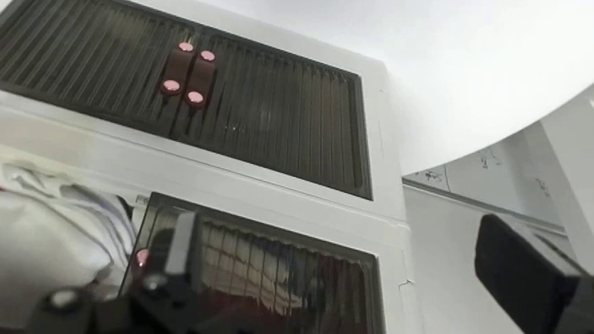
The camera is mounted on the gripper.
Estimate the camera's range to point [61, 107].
From where the picture was taken, point [61, 107] is about 16.7 inches away.
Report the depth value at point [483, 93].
Relative to the camera, point [483, 93] sits at a depth of 28.5 inches.
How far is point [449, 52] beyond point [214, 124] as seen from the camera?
The difference in camera distance, point [449, 52] minus point [214, 124], is 8.5 inches.
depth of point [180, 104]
In this image, the depth of point [180, 104] is roughly 19.0 inches.
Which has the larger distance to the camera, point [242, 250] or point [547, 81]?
For point [242, 250] versus point [547, 81], the deeper object is point [547, 81].
